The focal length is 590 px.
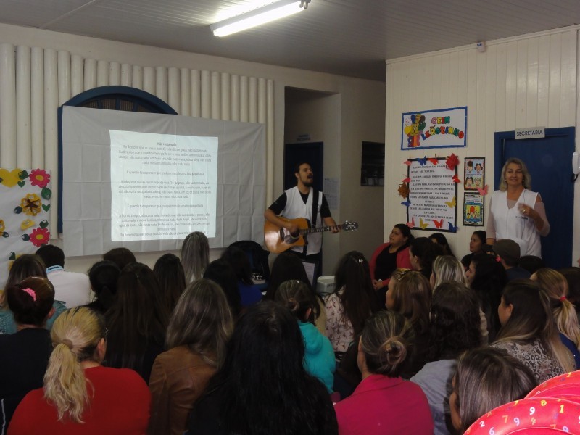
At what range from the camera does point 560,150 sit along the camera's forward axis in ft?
17.7

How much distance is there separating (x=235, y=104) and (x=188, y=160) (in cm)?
89

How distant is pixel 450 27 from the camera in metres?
5.38

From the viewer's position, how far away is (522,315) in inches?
95.5

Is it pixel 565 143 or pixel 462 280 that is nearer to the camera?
pixel 462 280

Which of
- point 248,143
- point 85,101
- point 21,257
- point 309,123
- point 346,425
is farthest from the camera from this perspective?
point 309,123

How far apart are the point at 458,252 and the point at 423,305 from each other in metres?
3.55

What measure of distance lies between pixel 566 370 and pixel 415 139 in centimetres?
450

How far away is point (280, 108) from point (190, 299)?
5.48 meters

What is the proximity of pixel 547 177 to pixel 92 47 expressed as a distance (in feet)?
15.0

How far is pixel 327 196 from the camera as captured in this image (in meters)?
8.12

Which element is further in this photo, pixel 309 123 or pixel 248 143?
pixel 309 123

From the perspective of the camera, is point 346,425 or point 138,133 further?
point 138,133

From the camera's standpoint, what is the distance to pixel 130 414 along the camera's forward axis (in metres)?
1.82

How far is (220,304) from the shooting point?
2168mm

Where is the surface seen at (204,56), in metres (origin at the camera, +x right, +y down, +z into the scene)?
(-0.96, -1.80, 6.66)

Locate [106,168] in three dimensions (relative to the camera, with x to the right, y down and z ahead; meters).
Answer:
(-1.85, -0.49, 5.98)

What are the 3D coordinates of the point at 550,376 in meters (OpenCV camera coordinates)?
(0.99, 0.61, 2.26)

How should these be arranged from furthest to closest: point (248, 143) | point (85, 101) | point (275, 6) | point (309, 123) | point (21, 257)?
point (309, 123)
point (248, 143)
point (85, 101)
point (275, 6)
point (21, 257)

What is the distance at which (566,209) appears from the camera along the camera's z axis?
538cm

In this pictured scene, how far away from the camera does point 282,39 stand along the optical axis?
5.91m

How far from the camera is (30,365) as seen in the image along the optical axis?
2090 millimetres

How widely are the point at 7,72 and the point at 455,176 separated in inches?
175
